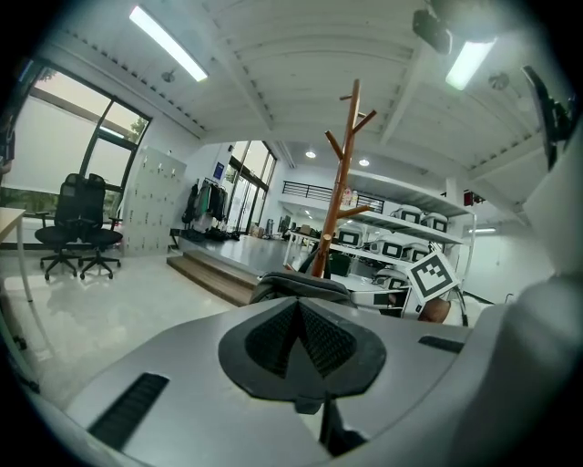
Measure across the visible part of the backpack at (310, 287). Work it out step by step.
True size ≈ 20.9 cm
Opposite edges: (255, 286), (347, 289)
Apparent size = √((347 − 255)² + (289 − 286)²) = 92 px
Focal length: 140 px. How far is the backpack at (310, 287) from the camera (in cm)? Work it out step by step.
Distance from the camera = focal length × true size ÷ apparent size = 140 × 20.9 ÷ 92 = 31.8 cm
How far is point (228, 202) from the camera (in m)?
4.637
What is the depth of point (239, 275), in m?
2.023
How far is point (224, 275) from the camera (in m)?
1.963
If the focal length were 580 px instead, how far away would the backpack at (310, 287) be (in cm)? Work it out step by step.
Distance from the camera = focal length × true size ÷ apparent size = 580 × 20.9 ÷ 92 = 131.8 cm
